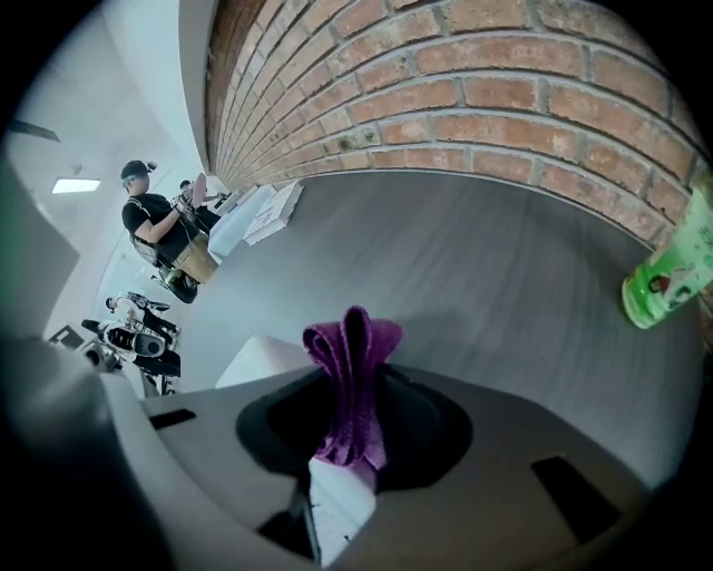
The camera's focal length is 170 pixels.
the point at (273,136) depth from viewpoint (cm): 52
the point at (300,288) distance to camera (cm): 28
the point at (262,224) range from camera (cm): 46
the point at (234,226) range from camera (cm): 94
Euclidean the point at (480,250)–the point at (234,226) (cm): 126
